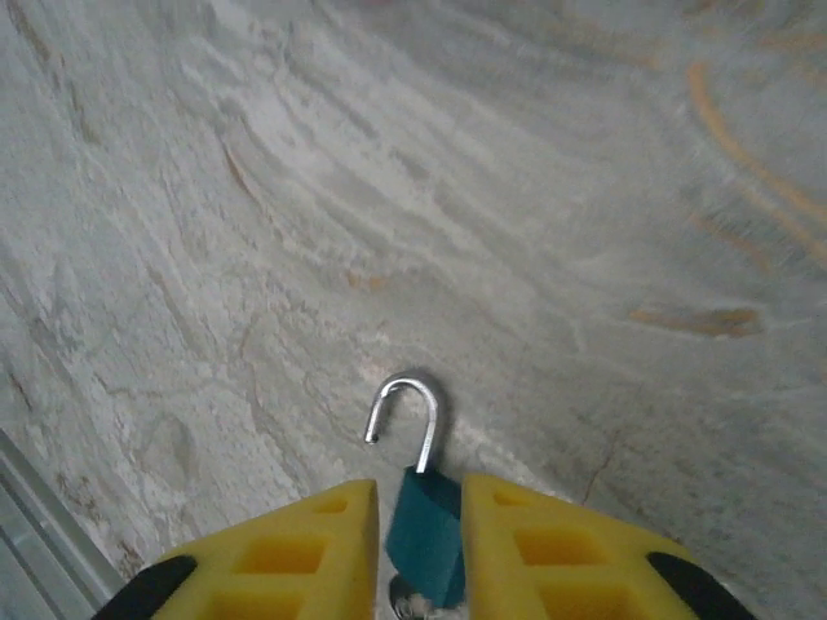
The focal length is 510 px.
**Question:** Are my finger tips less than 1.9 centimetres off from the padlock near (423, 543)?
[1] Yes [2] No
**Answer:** [2] No

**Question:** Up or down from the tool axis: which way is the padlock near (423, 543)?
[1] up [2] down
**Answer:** [2] down

